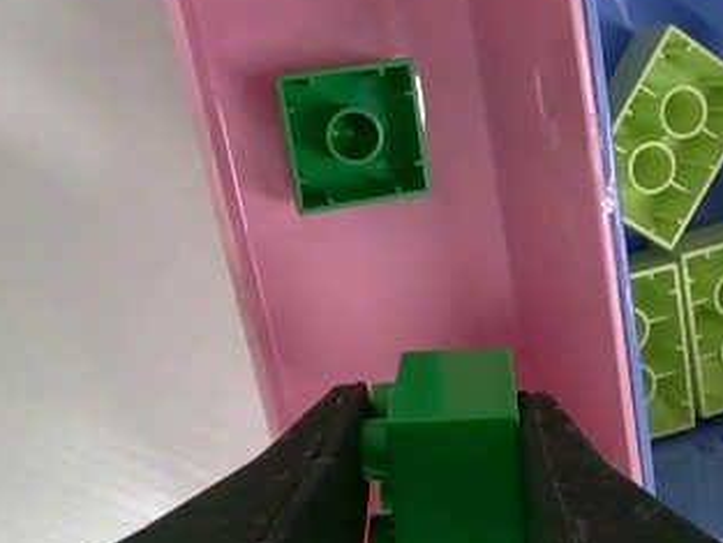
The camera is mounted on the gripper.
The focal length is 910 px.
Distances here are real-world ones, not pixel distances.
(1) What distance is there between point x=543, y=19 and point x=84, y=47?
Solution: 0.111 meters
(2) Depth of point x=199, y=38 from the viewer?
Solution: 0.225 meters
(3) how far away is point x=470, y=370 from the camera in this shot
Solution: 0.144 meters
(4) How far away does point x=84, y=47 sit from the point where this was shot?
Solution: 0.226 meters
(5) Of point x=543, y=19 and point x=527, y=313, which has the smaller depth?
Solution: point x=543, y=19
